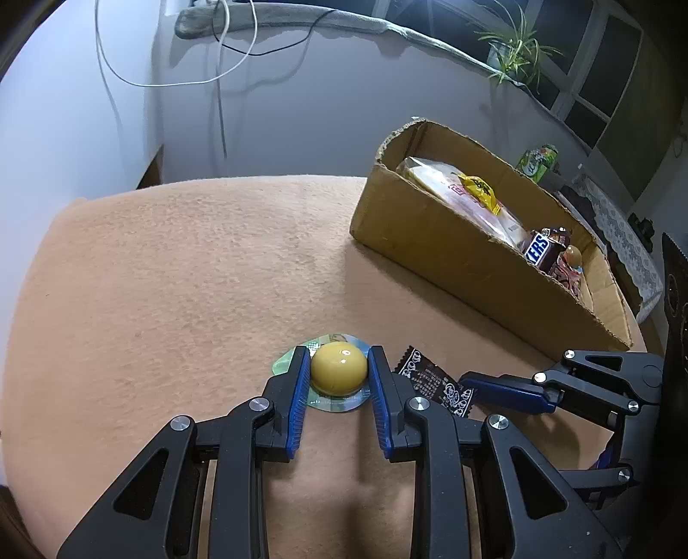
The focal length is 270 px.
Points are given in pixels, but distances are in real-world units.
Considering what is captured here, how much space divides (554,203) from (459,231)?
0.207m

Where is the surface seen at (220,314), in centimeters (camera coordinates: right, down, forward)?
(-6.3, 1.6, 13.1)

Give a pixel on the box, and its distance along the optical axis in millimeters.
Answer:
(430, 241), 146 millimeters

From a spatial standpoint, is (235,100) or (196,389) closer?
(196,389)

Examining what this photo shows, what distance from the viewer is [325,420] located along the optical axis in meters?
0.113

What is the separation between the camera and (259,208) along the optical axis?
7.15 inches

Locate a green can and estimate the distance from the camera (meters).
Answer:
(538, 158), 0.646 meters

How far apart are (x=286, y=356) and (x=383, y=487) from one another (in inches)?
3.21

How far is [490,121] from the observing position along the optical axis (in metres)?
0.583

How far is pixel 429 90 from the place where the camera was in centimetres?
49.4

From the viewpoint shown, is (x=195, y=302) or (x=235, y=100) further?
(x=235, y=100)

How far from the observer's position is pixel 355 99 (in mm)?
498

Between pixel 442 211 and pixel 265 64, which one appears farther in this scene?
pixel 265 64

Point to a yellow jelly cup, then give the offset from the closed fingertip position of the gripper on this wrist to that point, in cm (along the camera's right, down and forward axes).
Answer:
[339,371], offset (0.0, 0.3, -1.9)

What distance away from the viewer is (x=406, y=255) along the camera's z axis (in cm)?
16.6

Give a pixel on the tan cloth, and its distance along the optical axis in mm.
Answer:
[193,279], 138 mm

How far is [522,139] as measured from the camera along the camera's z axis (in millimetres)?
642

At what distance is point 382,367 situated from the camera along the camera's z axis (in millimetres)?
101

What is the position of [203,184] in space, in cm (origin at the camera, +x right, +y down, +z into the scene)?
(-11.2, -8.3, 18.6)

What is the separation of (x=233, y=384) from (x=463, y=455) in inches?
4.01

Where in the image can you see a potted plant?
(512, 47)

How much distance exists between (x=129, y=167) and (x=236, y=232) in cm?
36.3
